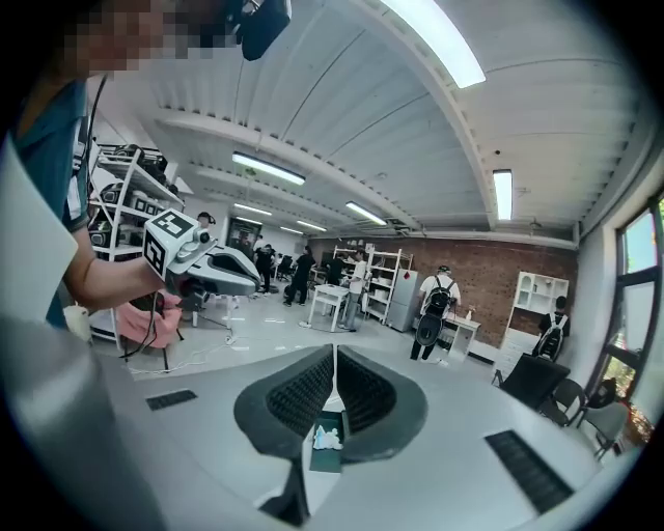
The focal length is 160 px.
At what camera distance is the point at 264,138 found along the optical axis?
2.12m

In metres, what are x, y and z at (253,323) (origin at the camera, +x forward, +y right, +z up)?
(3.009, -1.693, -1.213)

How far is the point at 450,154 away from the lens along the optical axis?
166.6 cm

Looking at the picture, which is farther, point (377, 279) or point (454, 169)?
point (377, 279)

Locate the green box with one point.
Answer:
[330, 435]

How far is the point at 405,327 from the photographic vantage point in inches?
165.29

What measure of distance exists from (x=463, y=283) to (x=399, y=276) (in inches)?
71.86

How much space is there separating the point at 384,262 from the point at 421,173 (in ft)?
12.46

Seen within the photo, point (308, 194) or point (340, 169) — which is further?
point (308, 194)

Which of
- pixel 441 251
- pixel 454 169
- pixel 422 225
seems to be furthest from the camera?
pixel 422 225

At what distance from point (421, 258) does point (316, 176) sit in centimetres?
402.3

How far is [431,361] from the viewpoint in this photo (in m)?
2.61

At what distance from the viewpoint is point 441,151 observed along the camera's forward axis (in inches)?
67.38

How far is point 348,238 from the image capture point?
7.13 meters

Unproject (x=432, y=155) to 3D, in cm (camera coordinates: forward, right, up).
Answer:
(184.7, 150.9, 170.0)

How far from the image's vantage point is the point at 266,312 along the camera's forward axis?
12.128 ft

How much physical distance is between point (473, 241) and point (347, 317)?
4.09m

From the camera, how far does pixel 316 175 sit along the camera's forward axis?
11.166ft
